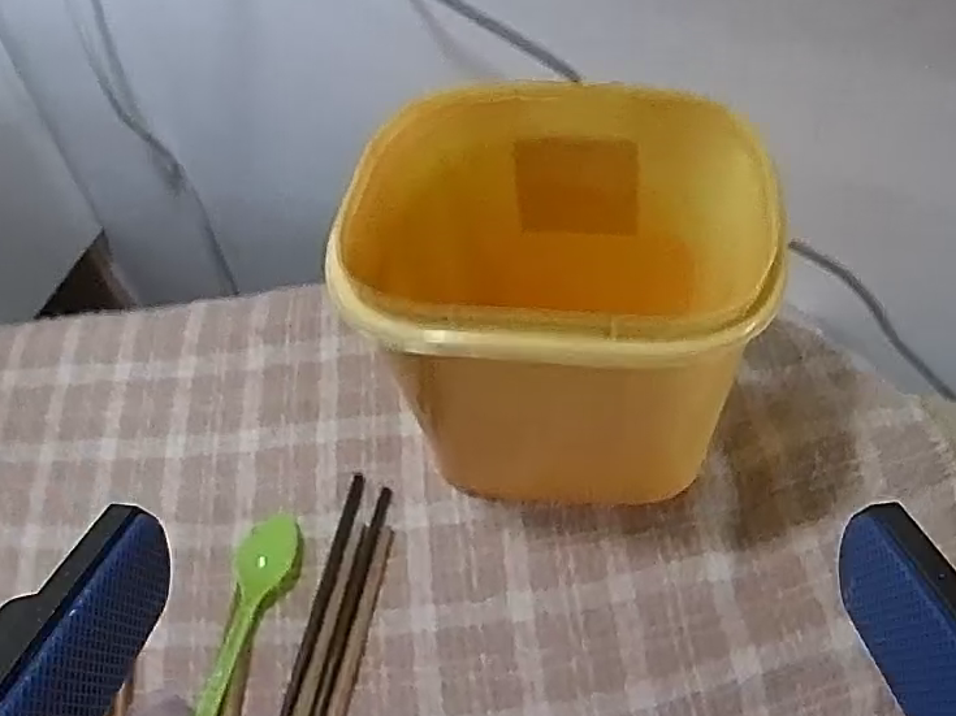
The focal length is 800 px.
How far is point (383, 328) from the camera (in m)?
0.230
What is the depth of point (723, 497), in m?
0.322
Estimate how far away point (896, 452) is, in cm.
31.8
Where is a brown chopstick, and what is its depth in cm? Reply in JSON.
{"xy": [364, 550], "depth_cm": 31.8}
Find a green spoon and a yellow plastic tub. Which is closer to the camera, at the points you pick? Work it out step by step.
Green spoon: at (271, 550), depth ≈ 31.2 cm
Yellow plastic tub: at (567, 263), depth ≈ 34.6 cm
Compare the depths: 31.2 < 34.6
Closer to the camera: green spoon
